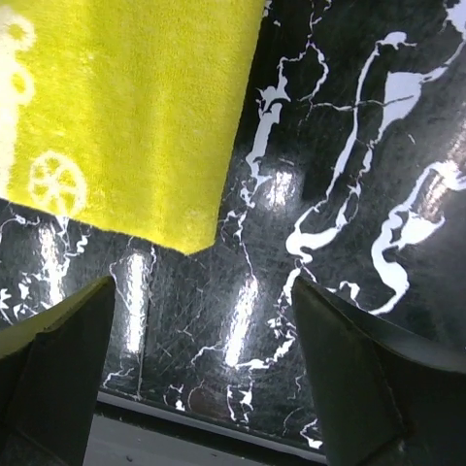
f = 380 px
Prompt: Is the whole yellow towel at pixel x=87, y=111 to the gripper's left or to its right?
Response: Left

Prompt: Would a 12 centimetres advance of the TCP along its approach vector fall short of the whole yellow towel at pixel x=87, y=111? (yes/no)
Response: No

